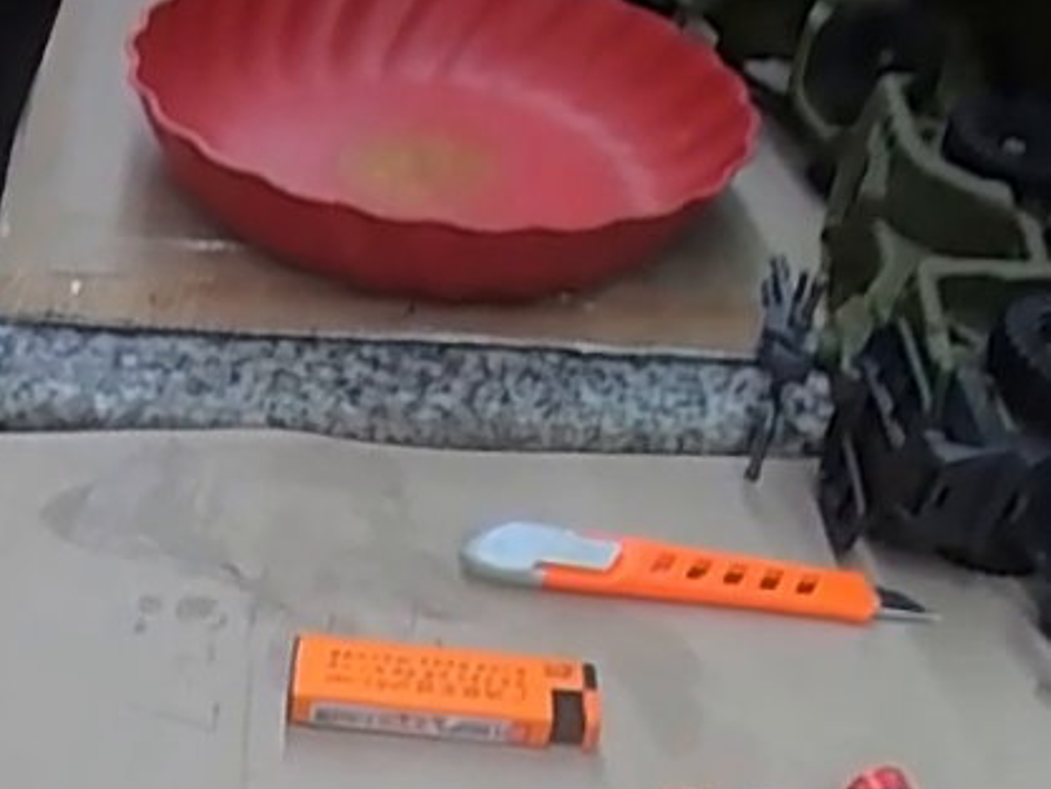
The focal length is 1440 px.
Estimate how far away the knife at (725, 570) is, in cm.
42.7
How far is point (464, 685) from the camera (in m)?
0.371
